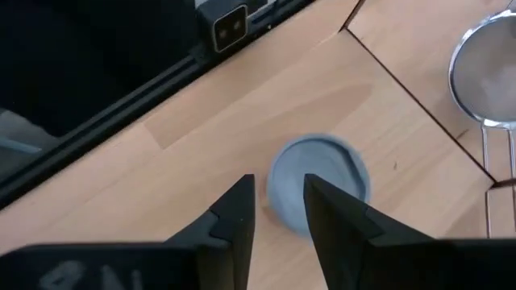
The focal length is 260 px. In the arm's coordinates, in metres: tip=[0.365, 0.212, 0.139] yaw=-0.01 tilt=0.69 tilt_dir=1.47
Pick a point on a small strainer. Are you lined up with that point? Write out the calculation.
Small strainer: pixel (482, 64)
Where the gripper would land if lowered vertically: (261, 210)
Gap right in the picture ~ 0.234 m
Gap up in the picture ~ 0.152 m
Picture right, in the arm's axes = (cos(yaw), sin(yaw)) = (cos(-0.01), sin(-0.01)) = (1.000, -0.010)
Picture up, in the arm's axes = (-sin(yaw), cos(yaw)) = (0.010, 1.000)
Move = gap right * picture right + gap up * picture up = 0.234 * (1.000, -0.010) + 0.152 * (0.010, 1.000) = (0.236, 0.150) m
New position = tip + move = (0.365, 0.212) + (0.236, 0.150) = (0.601, 0.362) m
Length of the move = sqrt(0.236**2 + 0.150**2) = 0.280 m
Lined up (within 0.02 m)? 0.280 >= 0.02, so no
